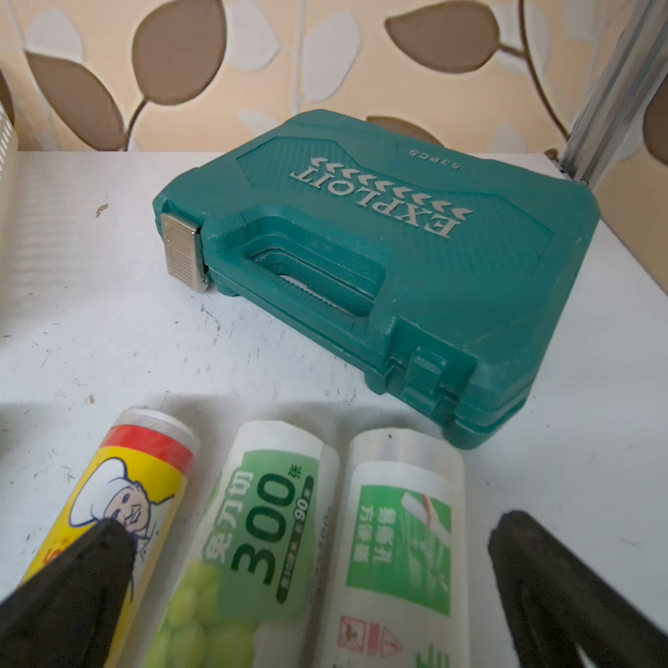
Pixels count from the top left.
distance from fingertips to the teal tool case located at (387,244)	16 cm.
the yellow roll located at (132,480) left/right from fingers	6 cm to the left.
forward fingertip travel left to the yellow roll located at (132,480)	4 cm.
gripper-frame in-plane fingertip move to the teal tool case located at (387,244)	5 cm to the right, then 3 cm up.
